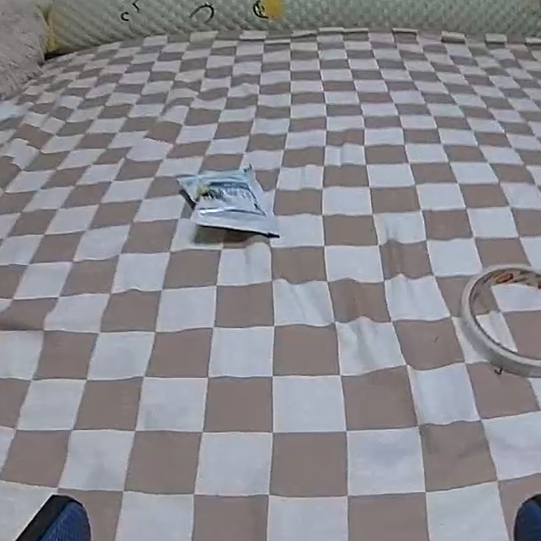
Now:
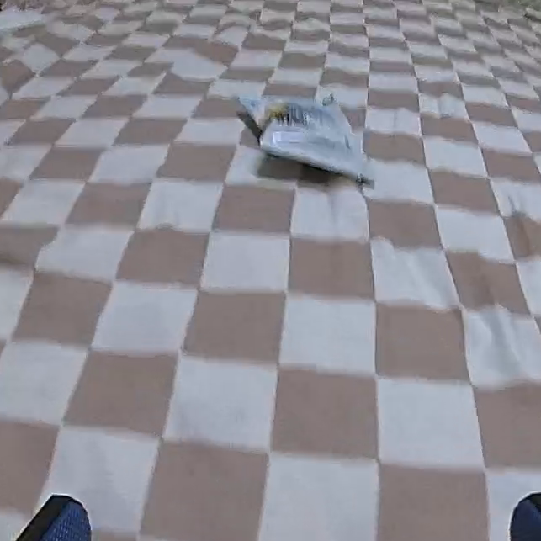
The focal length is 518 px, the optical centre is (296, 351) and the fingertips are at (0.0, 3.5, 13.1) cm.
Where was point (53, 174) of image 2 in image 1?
[47, 257]
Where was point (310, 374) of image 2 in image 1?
[229, 379]
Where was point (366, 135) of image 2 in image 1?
[277, 194]
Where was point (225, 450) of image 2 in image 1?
[175, 432]
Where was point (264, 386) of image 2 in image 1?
[199, 390]
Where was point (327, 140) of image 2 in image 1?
[240, 209]
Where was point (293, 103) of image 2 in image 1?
[217, 180]
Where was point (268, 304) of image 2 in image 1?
[202, 337]
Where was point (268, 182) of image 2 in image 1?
[202, 246]
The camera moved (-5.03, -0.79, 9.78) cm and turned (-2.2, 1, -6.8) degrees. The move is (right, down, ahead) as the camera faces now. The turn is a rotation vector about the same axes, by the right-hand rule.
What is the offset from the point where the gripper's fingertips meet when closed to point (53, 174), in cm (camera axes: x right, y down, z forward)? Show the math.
In image 1: (47, 257)
Lens distortion: too large to triangulate
Depth by eye ~ 25.9 cm
Right of the camera ~ -13.9 cm
Down from the camera ~ -10.1 cm
Offset = (right, down, depth) - fingertips = (-13.9, -10.1, 25.9) - (0.0, 3.5, 13.1) = (-13.9, -13.6, 12.8) cm
Between the fingers? no
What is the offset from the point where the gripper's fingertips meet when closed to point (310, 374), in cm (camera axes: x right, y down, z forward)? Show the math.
In image 1: (229, 379)
Lens distortion: small
Without the rotation = (229, 379) rotated by (2.2, -1, 6.8) degrees = (218, 351)
Disparity in x = 218 - 310 = -92 px
Pixels from centre = 218 - 296 = -78 px
Depth = (focal length * move right - pixels from centre * move ahead) / disparity = (518 * (-5.03) - (-78) * 9.78) / (-92) = (-2605.54 - (-762.84)) / (-92) = -1842.7 / (-92) = 20.0 cm
Right of the camera = (x - centre x) * depth / focal length = (310 - 296) * 20.0 / 518 = 0.5 cm
Down from the camera = (y - centre y) * depth / focal length = (374 - 351) * 20.0 / 518 = 0.9 cm
Offset = (right, down, depth) - fingertips = (0.5, 0.9, 20.0) - (0.0, 3.5, 13.1) = (0.5, -2.6, 6.9) cm
Between the fingers? no
